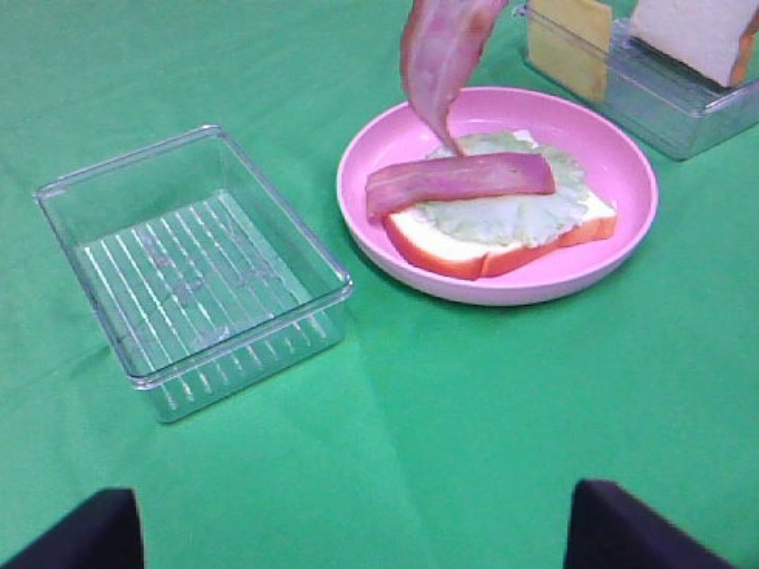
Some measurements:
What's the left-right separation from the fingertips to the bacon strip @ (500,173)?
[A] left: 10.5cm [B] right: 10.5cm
B
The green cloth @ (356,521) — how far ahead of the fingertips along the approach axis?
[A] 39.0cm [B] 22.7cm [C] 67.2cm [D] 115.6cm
B
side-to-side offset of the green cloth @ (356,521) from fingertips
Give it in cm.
Right: 0.6cm.
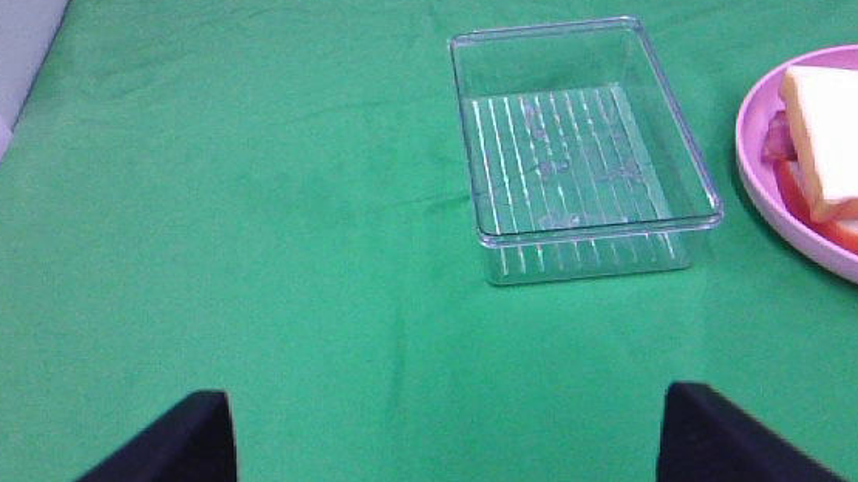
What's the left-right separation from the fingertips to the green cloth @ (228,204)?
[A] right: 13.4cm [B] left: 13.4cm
B
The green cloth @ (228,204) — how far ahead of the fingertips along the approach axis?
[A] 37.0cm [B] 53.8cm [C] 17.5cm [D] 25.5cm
A
